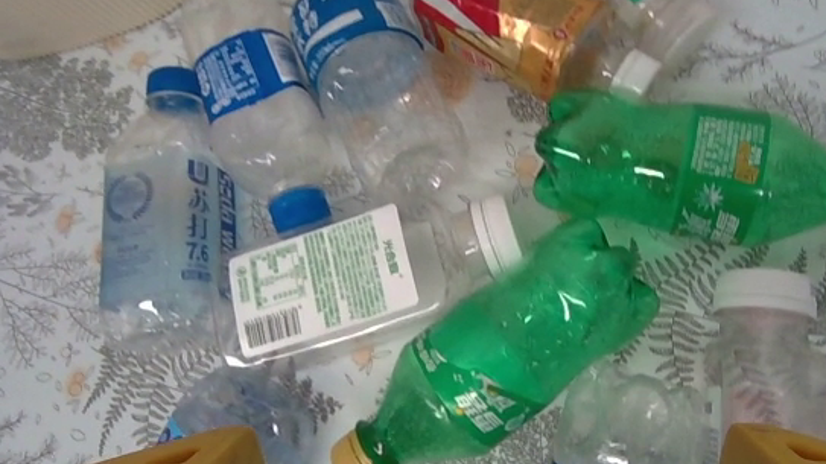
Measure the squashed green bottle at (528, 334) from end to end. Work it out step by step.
Real span ≈ 14.4 cm
Endpoints: (369, 457), (633, 253)
Span in the image = √((633 - 369)² + (457 - 253)²) = 334 px
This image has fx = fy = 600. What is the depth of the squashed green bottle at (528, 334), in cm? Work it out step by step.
Distance = focal length × real span / span in the image = 600 × 14.4 / 334 = 25.9 cm
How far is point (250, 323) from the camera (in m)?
0.292
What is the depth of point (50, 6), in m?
0.364
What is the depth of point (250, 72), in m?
0.321
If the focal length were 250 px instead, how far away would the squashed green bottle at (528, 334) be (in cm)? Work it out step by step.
Distance = focal length × real span / span in the image = 250 × 14.4 / 334 = 10.8 cm
